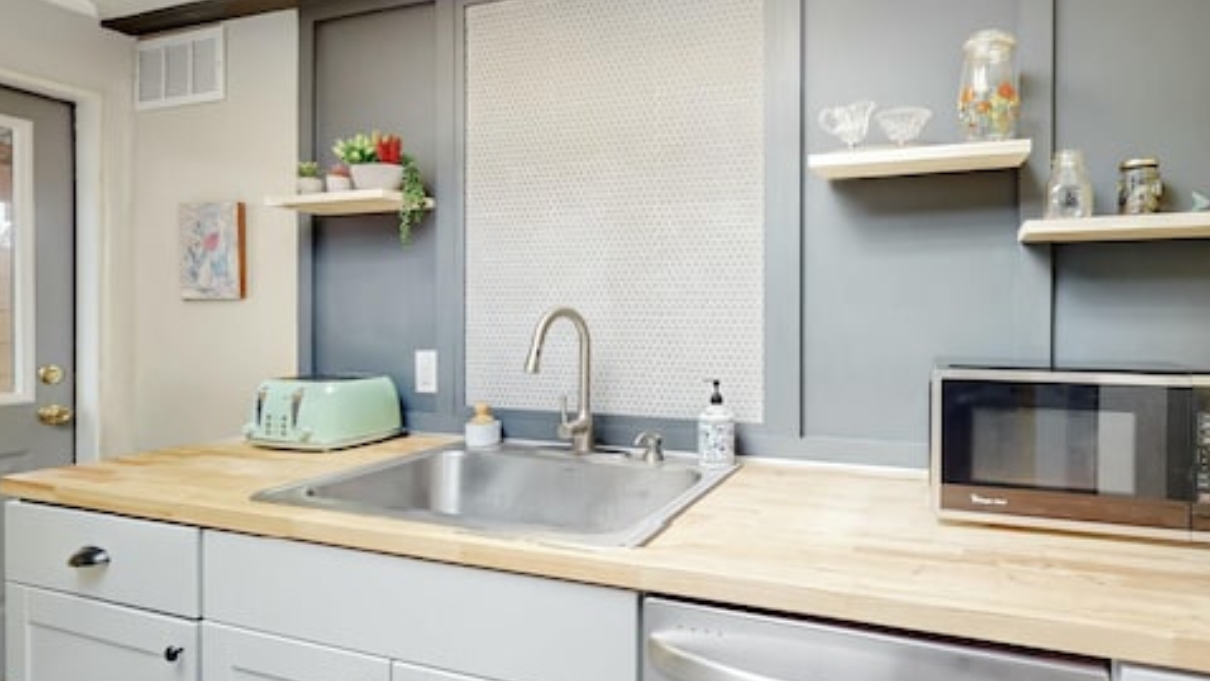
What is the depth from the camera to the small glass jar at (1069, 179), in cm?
144.8
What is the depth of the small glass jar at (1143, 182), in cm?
141.2
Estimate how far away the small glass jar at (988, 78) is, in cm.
149.6
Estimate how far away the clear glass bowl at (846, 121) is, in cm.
158.8
